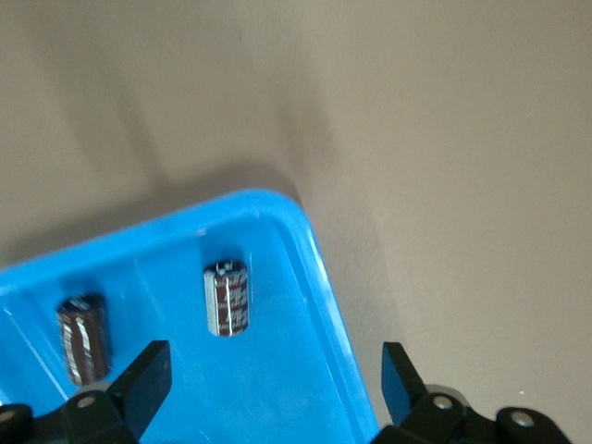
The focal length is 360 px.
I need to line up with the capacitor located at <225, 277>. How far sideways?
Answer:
Left by 1.6 inches
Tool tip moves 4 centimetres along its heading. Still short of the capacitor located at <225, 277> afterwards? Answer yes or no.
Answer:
Yes
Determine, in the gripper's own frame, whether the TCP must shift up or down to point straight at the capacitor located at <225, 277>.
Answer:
Up
